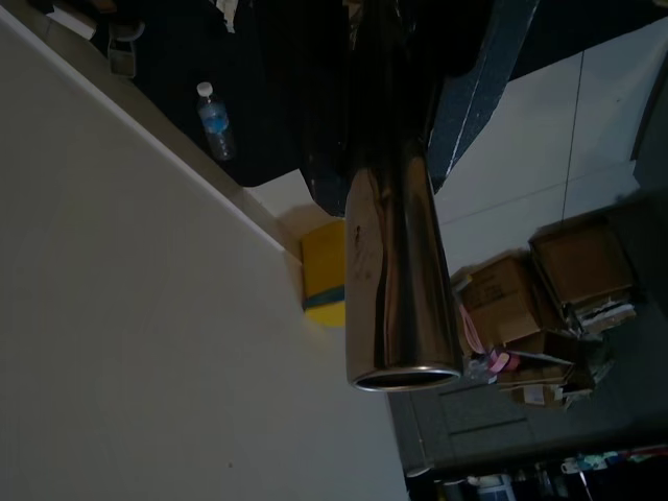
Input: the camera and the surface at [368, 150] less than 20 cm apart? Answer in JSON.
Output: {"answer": true}
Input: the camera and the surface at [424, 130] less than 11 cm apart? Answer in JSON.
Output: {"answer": true}
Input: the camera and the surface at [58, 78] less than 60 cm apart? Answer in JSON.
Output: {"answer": false}
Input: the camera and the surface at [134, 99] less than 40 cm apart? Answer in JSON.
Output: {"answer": false}
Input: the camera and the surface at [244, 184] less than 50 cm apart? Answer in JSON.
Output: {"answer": false}
